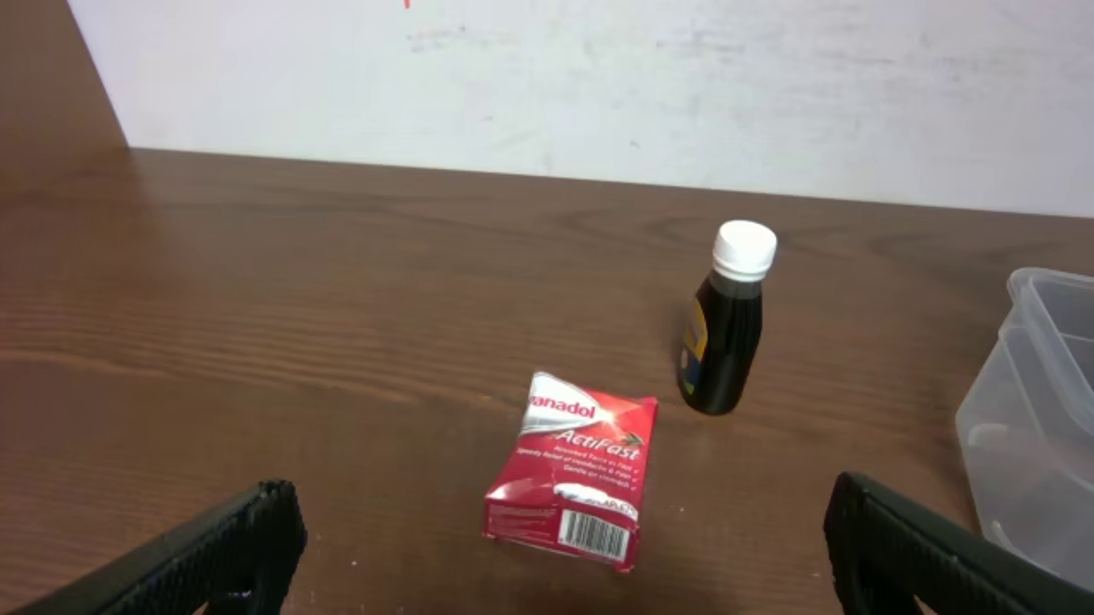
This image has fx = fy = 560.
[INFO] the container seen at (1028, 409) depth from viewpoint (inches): 9.5
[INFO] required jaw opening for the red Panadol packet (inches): 2.4
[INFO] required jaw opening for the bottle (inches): 1.5
